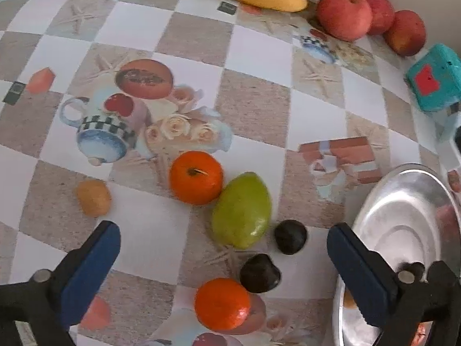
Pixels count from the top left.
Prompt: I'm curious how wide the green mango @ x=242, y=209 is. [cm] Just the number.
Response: 3.6

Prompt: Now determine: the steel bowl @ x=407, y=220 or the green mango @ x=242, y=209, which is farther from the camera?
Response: steel bowl

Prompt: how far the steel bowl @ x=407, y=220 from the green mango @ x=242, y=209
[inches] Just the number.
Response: 8.2

